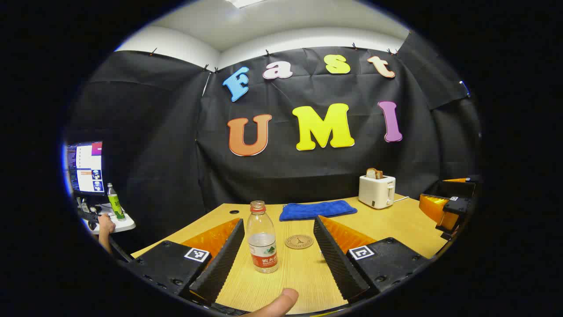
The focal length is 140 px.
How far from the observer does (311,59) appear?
2.506ft

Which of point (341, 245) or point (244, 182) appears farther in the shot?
point (244, 182)

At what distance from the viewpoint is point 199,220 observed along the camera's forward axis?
1.602 feet

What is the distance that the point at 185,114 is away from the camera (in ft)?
2.465

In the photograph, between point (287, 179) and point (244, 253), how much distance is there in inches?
19.66

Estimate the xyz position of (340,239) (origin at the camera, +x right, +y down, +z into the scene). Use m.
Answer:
(0.050, 0.076, 0.091)

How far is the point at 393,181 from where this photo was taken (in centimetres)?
46.4

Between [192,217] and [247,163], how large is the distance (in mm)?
553

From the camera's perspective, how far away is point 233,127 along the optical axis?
32.52 inches

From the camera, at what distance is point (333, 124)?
715 millimetres

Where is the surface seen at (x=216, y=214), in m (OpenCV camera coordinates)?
(-0.316, 0.301, 0.585)

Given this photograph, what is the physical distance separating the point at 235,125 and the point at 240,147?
17.3 cm

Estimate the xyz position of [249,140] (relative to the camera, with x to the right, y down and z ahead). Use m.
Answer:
(-0.185, -0.131, 0.797)

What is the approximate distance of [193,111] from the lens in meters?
0.813

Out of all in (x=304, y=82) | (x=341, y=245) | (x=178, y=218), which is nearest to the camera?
(x=341, y=245)

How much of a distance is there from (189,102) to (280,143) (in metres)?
0.767

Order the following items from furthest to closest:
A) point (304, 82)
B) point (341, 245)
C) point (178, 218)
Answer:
1. point (304, 82)
2. point (178, 218)
3. point (341, 245)

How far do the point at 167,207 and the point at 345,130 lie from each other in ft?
3.783

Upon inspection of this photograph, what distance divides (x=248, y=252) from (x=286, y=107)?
816 mm

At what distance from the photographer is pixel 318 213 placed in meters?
0.526

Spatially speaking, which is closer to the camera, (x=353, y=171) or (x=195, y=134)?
(x=353, y=171)

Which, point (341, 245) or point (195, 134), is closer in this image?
point (341, 245)

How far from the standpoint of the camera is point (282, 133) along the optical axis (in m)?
0.772
